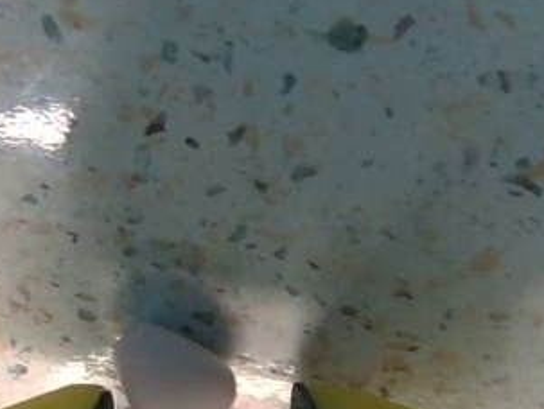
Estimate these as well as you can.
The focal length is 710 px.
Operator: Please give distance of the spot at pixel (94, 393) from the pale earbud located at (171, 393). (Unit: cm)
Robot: 0.9 cm
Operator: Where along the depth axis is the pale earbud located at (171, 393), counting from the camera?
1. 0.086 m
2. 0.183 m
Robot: 1. 0.086 m
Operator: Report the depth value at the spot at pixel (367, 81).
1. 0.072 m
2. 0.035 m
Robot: 1. 0.072 m
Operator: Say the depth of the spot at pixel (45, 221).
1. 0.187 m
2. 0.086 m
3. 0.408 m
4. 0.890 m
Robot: 2. 0.086 m
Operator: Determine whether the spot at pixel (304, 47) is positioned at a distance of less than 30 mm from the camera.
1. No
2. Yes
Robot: 1. No
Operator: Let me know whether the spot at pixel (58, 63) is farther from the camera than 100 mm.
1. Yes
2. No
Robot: 2. No
